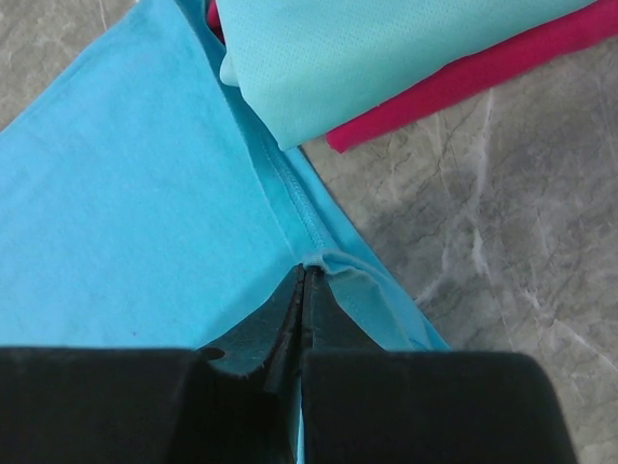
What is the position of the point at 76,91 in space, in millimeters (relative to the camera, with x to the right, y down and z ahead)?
(-125, -76, 228)

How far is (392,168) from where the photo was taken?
20.4 cm

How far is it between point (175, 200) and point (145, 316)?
6.7 centimetres

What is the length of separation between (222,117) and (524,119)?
14.5 centimetres

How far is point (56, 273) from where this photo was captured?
243 millimetres

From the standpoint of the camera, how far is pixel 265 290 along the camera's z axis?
0.727 feet

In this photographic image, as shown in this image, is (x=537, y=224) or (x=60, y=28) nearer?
(x=537, y=224)

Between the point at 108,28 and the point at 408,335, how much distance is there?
0.716 ft

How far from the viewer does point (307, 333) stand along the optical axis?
88 mm

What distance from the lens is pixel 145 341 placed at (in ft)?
0.78

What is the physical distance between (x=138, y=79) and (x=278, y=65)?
104 mm

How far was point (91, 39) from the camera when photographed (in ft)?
0.73

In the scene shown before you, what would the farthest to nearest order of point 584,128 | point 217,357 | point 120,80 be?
point 120,80 → point 584,128 → point 217,357

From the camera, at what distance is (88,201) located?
0.767 ft

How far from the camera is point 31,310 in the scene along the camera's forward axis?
248 mm

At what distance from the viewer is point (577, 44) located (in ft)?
0.54

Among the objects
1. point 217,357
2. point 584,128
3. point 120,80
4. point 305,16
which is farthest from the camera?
point 120,80

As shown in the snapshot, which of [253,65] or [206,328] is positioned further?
[206,328]

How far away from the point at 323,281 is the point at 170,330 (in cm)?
13.8

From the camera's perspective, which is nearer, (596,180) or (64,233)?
(596,180)

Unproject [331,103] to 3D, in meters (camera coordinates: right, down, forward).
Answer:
(0.009, -0.049, 0.160)

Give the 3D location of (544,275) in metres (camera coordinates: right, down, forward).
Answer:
(0.111, 0.021, 0.196)

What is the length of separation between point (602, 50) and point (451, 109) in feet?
0.23
